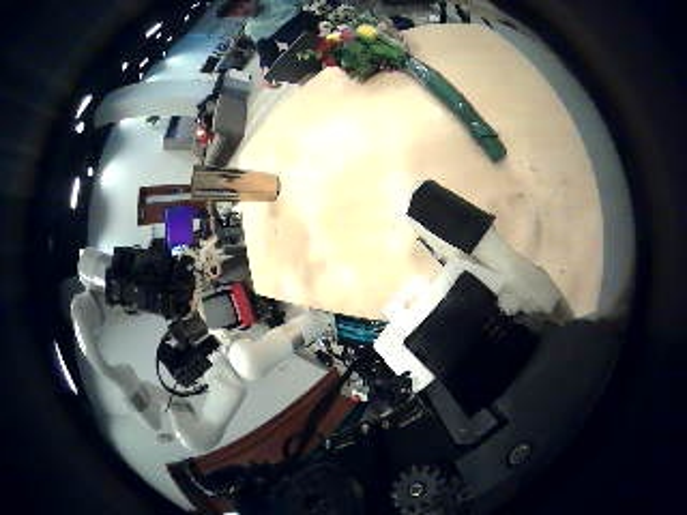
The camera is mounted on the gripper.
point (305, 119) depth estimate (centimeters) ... 41
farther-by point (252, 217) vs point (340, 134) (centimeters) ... 33
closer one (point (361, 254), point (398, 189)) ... point (398, 189)
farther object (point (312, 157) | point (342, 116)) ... point (312, 157)
